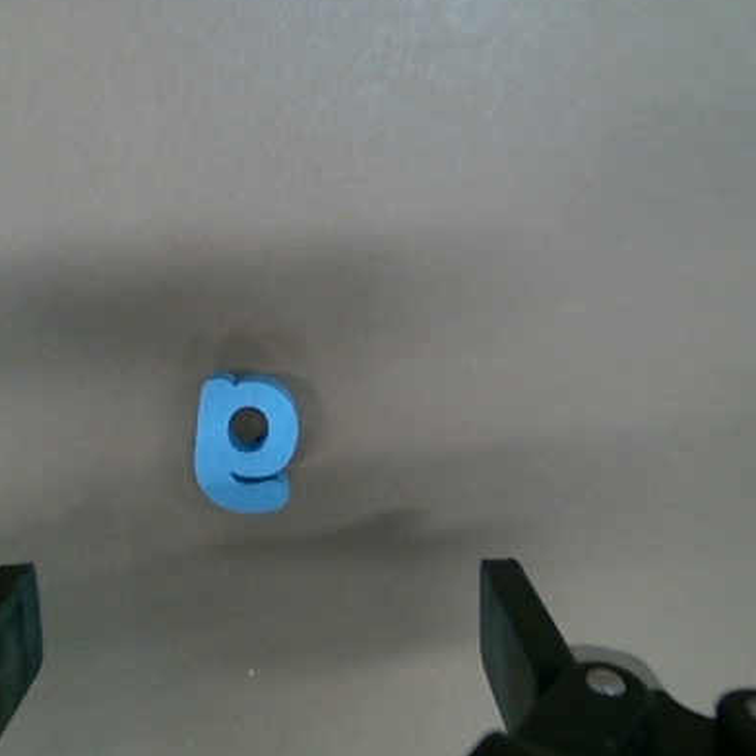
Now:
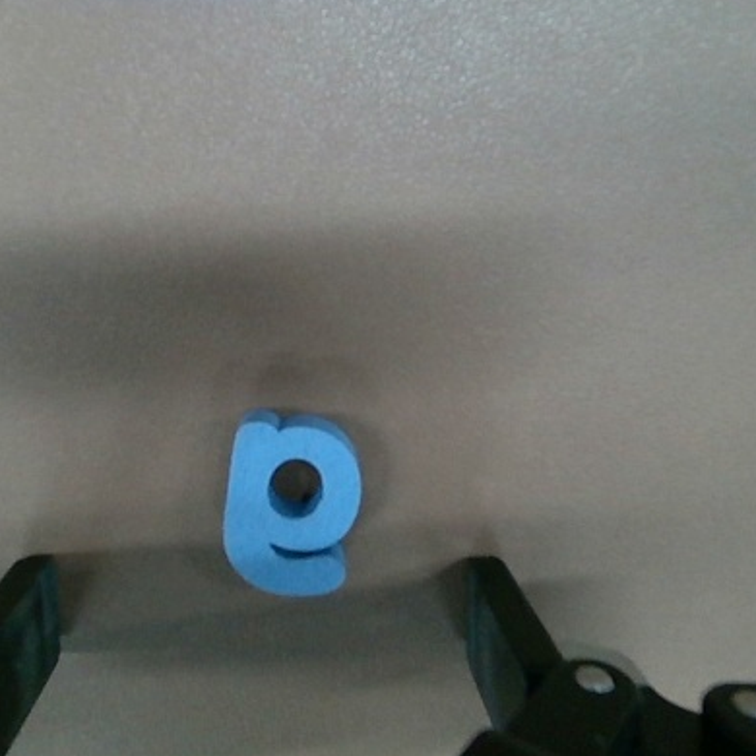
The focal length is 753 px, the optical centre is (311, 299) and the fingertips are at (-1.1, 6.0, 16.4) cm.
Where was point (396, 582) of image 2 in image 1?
[334, 502]
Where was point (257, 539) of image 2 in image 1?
[220, 469]
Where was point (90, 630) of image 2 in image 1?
[90, 551]
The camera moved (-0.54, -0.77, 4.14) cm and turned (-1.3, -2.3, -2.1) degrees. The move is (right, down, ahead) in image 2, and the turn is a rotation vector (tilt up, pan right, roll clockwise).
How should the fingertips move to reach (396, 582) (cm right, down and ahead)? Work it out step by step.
In image 1: (334, 502)
Lens distortion: small
Without the rotation = (334, 502) rotated by (1.3, 2.3, 2.1) degrees = (357, 485)
Shift in y = 485 - 582 = -97 px
Pixels from centre = 485 - 299 = 186 px
Depth = (focal length × move down - pixels from centre × move ahead) / shift = (753 × (-0.77) - 186 × 4.14) / (-97) = (-579.81 - 770.04) / (-97) = -1349.85 / (-97) = 13.9 cm
Right of the camera = (x - centre x) × depth / focal length = (396 - 311) × 13.9 / 753 = 1.6 cm
Down from the camera = (y - centre y) × depth / focal length = (582 - 299) × 13.9 / 753 = 5.2 cm
Offset = (right, down, depth) - fingertips = (1.6, 5.2, 13.9) - (-1.1, 6.0, 16.4) = (2.7, -0.8, -2.5) cm
If I closed now, would that point be between the fingertips? maybe
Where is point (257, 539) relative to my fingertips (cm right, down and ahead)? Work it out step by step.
In image 1: (220, 469)
Lens distortion: small
Without the rotation = (220, 469) rotated by (1.3, 2.3, 2.1) degrees = (245, 448)
Shift in y = 448 - 539 = -91 px
Pixels from centre = 448 - 299 = 149 px
Depth = (focal length × move down - pixels from centre × move ahead) / shift = (753 × (-0.77) - 149 × 4.14) / (-91) = (-579.81 - 616.86) / (-91) = -1196.67 / (-91) = 13.2 cm
Right of the camera = (x - centre x) × depth / focal length = (257 - 311) × 13.2 / 753 = -0.9 cm
Down from the camera = (y - centre y) × depth / focal length = (539 - 299) × 13.2 / 753 = 4.2 cm
Offset = (right, down, depth) - fingertips = (-0.9, 4.2, 13.2) - (-1.1, 6.0, 16.4) = (0.2, -1.8, -3.2) cm
If I closed now, would that point be between the fingertips? no
